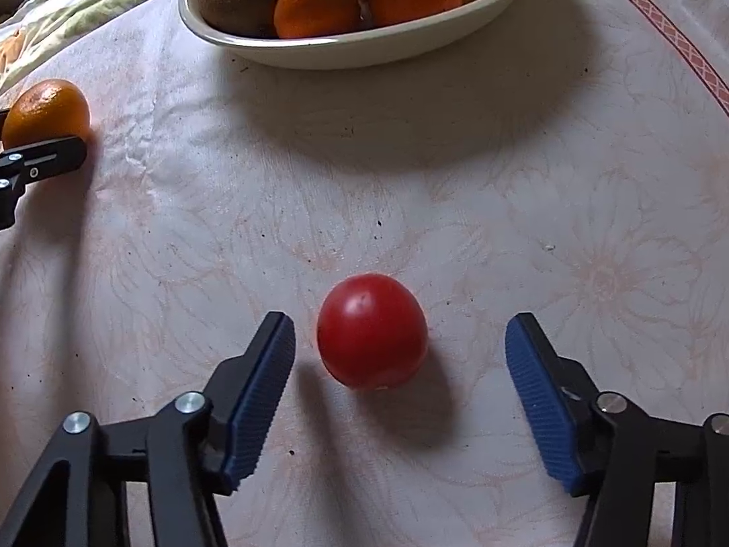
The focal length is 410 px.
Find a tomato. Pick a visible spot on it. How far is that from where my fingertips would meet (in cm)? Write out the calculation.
Where the fingertips would meet: at (401, 330), depth ≈ 12.9 cm
Tomato: at (372, 332), depth ≈ 10.1 cm
Forward = object depth - fingertip depth = 10.1 - 12.9 = -2.8 cm
Right of the fingertips ≈ -0.7 cm
Down from the fingertips ≈ -0.7 cm
Total distance = sqrt(forward^2 + right^2 + down^2) = sqrt((-2.8)^2 + (-0.7)^2 + (-0.7)^2) = 3.0 cm
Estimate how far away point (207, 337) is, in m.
0.129
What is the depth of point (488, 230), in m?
0.136
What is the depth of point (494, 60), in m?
0.170
